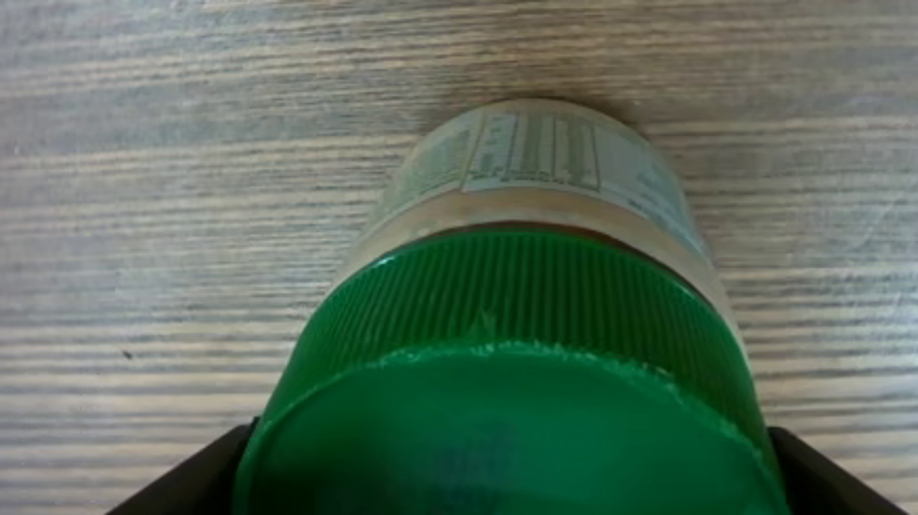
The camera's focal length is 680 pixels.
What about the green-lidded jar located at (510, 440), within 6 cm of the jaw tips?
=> Yes.
